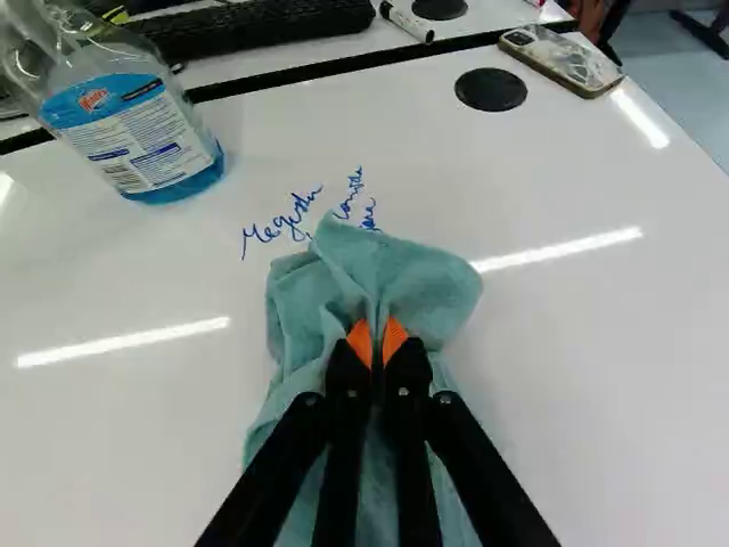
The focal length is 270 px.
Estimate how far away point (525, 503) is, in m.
0.084
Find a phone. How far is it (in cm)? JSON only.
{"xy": [562, 58], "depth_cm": 35.0}
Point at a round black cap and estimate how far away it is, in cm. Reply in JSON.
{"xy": [491, 90], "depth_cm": 34.4}
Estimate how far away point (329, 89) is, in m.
0.363
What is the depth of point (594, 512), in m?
0.168
